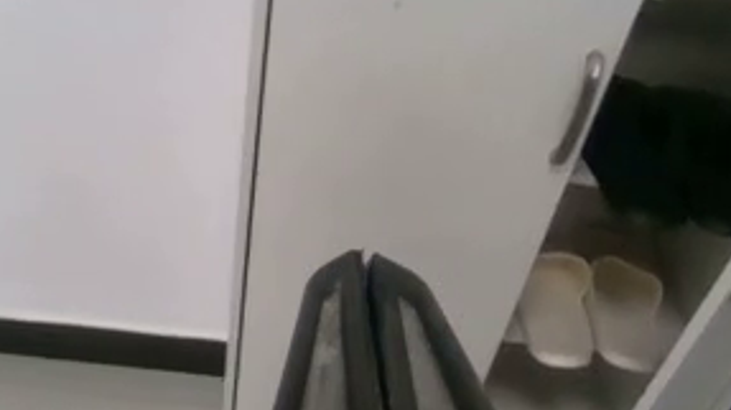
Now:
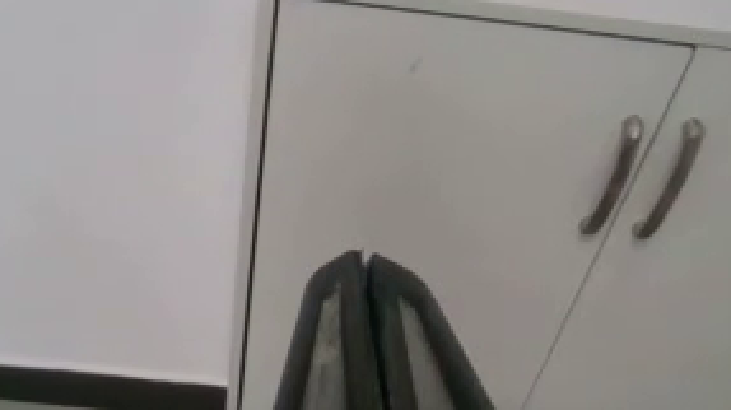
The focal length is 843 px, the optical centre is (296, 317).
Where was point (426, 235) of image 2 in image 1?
[412, 165]
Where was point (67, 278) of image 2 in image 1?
[78, 233]
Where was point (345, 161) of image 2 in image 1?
[338, 93]
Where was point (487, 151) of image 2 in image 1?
[466, 85]
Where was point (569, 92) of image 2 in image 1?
[538, 29]
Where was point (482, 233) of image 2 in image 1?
[462, 163]
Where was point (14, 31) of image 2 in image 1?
out of view
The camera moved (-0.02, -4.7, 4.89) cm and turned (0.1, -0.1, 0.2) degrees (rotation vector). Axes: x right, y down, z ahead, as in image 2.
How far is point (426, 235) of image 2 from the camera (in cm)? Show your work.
Same point in image 1: (412, 165)
Lens distortion: small
Without the rotation = (412, 165) rotated by (-0.1, 0.1, -0.2) degrees = (413, 166)
Parallax in y = 166 - 235 = -69 px
Pixels from centre = 166 - 317 = -151 px
Depth = (focal length · move down - pixels from centre · move ahead) / parallax = (843 · (-4.7) - (-151) · 4.89) / (-69) = (-3962.1 - (-738.39)) / (-69) = -3223.71 / (-69) = 46.7 cm
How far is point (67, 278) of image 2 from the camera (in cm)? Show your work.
Same point in image 1: (78, 233)
Lens distortion: small
Without the rotation = (78, 233) rotated by (-0.1, 0.1, -0.2) degrees = (79, 235)
Parallax in y = 235 - 278 = -43 px
Pixels from centre = 235 - 317 = -82 px
Depth = (focal length · move down - pixels from centre · move ahead) / parallax = (843 · (-4.7) - (-82) · 4.89) / (-43) = (-3962.1 - (-400.98)) / (-43) = -3561.12 / (-43) = 82.8 cm
